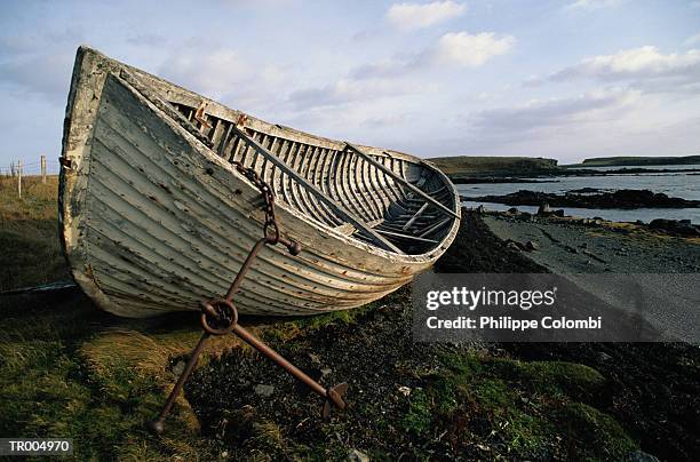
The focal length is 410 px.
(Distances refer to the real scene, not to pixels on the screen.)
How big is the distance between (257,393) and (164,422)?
3.42 feet

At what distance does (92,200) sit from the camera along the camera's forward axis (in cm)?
355

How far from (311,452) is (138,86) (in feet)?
10.9

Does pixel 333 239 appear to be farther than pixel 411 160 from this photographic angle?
No

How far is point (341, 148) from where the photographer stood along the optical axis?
951 cm

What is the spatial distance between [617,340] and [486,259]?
4.89 m

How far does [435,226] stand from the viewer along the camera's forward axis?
29.2 feet

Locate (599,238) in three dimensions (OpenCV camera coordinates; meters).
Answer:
(9.59, 0.29, 15.71)

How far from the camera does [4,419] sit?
11.5 ft

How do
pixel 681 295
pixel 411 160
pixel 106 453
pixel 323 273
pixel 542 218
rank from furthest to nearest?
pixel 542 218 > pixel 411 160 > pixel 681 295 > pixel 323 273 > pixel 106 453

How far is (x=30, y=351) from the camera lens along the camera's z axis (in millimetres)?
4398

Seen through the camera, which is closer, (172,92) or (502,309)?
(172,92)

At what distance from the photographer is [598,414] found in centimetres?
421

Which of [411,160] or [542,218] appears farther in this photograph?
[542,218]

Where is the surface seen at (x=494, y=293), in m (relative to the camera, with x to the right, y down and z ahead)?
(2.99, 1.29, 8.45)

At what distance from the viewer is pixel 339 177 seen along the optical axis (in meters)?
9.81

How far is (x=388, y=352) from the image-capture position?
536cm

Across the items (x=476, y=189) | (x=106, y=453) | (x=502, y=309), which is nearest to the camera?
(x=106, y=453)

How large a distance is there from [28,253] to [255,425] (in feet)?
21.9

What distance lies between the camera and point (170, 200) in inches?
138

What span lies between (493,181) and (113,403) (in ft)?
239

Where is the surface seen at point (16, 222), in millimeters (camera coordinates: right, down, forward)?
(-7804, -201, 9578)

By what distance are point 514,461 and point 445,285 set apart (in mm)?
5275
